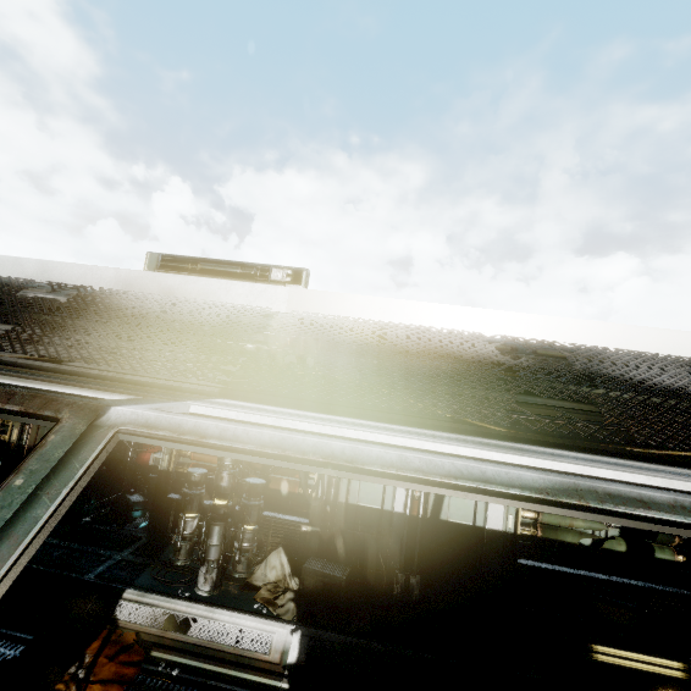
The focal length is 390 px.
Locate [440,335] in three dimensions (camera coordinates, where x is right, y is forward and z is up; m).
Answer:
(0.66, 2.77, 0.08)

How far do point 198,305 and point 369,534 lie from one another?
22.0ft

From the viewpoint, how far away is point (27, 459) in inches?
41.4

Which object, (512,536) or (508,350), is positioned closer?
(508,350)

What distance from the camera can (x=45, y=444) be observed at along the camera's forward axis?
3.58 feet

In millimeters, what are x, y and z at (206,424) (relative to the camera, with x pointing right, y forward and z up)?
(-418, 1172, -235)

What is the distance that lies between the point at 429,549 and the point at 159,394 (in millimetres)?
7624

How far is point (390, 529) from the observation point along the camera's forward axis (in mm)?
8010

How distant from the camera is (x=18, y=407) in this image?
3.91ft

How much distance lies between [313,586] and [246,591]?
1.16 meters

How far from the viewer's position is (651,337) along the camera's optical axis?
2945 millimetres

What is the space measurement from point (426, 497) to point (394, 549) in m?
1.19

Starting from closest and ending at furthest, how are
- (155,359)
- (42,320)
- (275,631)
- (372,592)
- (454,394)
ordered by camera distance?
(454,394) → (155,359) → (42,320) → (275,631) → (372,592)

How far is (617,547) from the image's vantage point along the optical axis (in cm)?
760

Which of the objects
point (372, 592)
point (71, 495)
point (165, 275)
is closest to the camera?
point (71, 495)

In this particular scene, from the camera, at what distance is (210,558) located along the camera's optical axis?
671 centimetres

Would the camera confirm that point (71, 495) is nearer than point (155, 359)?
Yes

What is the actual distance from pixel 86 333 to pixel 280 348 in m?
1.28

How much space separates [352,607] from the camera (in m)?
6.79

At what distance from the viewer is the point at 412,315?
122 inches

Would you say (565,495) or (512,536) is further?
(512,536)

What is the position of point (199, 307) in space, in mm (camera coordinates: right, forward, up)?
(-1112, 2929, 295)

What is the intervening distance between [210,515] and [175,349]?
547cm
